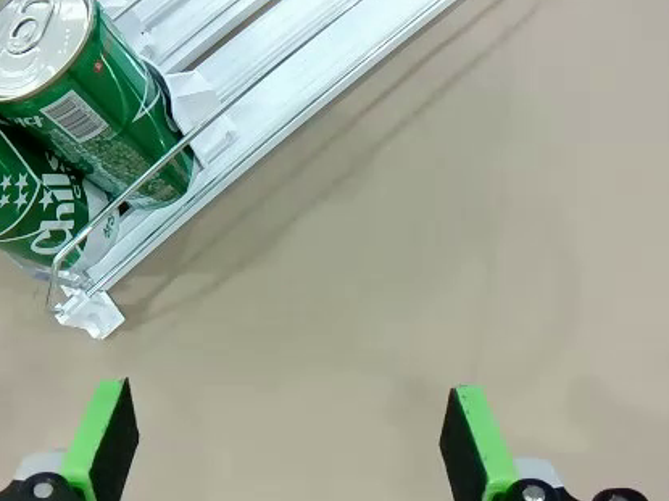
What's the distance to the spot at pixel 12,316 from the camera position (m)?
0.291

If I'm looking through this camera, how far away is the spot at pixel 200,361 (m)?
0.278

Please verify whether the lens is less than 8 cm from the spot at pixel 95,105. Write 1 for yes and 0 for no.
0

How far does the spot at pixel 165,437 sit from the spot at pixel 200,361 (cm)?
4.3

